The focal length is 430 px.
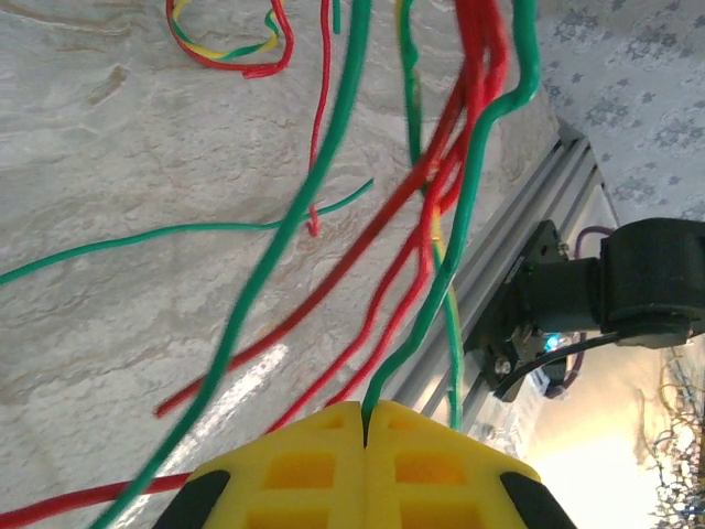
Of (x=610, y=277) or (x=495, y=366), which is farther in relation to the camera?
(x=495, y=366)

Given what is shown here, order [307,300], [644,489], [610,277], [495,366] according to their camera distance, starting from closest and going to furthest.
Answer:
1. [307,300]
2. [610,277]
3. [495,366]
4. [644,489]

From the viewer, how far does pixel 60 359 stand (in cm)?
15.9

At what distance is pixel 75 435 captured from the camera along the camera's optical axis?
15.9cm

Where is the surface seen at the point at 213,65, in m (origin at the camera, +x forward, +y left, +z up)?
(0.220, 0.074, 0.102)

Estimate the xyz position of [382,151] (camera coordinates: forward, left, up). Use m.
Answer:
(0.299, -0.017, 0.079)

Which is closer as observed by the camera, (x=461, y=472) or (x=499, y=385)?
(x=461, y=472)

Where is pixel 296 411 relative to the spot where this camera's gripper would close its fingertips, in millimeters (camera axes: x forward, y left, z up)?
(131, 33, -41)

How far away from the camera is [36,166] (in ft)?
0.535

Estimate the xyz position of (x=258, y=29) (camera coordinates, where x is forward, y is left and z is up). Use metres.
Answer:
(0.243, 0.056, 0.133)

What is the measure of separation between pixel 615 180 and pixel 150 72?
0.606m

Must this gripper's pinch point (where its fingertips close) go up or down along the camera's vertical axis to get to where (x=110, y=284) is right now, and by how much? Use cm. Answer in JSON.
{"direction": "up", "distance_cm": 2.7}

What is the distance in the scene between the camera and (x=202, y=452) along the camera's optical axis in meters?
0.189

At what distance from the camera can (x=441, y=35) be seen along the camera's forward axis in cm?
37.2

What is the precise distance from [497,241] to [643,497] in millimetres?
409

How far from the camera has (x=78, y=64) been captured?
178 mm

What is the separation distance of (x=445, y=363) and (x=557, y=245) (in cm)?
22.0

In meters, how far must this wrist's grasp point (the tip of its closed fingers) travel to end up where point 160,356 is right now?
0.124

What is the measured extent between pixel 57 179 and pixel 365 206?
0.544 feet

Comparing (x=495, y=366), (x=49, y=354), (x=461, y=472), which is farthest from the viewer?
(x=495, y=366)

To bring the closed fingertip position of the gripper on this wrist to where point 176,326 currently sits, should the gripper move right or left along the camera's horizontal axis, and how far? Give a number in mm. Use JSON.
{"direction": "left", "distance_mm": 81}

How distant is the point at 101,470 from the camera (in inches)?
6.42

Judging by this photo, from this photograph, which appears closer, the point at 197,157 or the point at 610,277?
the point at 197,157

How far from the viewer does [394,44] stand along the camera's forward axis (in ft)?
1.068

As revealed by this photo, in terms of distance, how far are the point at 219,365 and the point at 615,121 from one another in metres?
0.587

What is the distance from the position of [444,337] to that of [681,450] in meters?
0.594

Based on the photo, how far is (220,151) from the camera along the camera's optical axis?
0.709 feet
